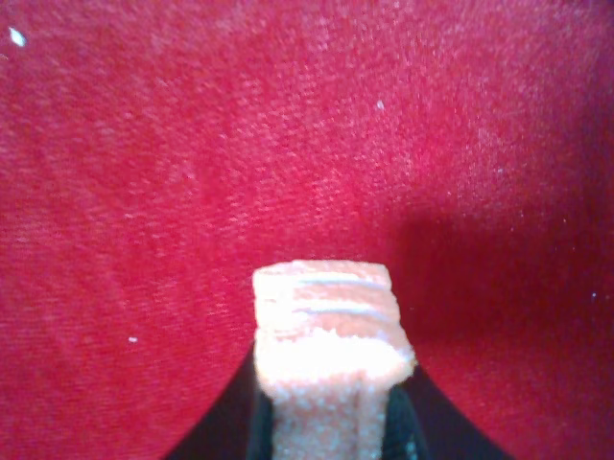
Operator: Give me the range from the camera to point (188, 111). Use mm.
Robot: That's 196 mm.
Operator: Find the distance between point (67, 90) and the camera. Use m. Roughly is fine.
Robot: 0.19 m from the camera.
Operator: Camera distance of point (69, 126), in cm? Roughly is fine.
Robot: About 20 cm.
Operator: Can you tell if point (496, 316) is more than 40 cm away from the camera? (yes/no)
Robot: No.
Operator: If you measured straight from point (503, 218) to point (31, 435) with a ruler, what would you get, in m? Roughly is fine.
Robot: That's roughly 0.20 m.
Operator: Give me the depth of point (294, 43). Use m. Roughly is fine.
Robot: It's roughly 0.19 m from the lens.
